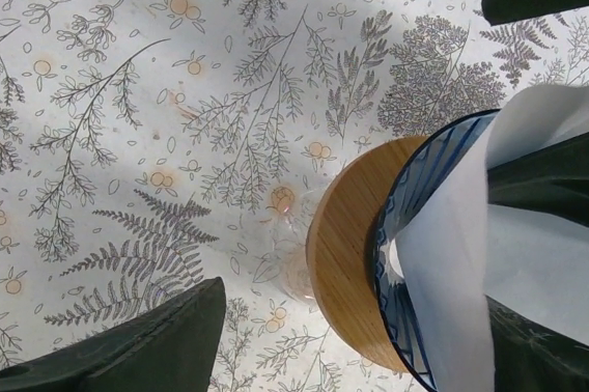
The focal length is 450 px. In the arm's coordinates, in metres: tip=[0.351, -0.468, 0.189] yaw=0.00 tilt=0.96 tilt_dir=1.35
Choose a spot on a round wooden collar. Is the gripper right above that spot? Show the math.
Round wooden collar: at (356, 195)
Where the gripper would land: (314, 290)
Error right in the picture ≈ 0.016 m
Error up in the picture ≈ 0.038 m
Picture right, in the arm's axes = (cos(yaw), sin(yaw)) = (cos(0.00), sin(0.00)) = (1.000, 0.000)
Picture up, in the arm's axes = (-sin(yaw), cos(yaw)) = (0.000, 1.000)
Move = error right × picture right + error up × picture up = 0.016 × (1.000, 0.000) + 0.038 × (0.000, 1.000) = (0.016, 0.038) m
Goal = tip + move = (0.351, -0.468) + (0.016, 0.038) = (0.367, -0.430) m
Distance to move = √(0.016² + 0.038²) = 0.041 m
Lined up (within 0.02 m)? 0.041 ≥ 0.02, so no
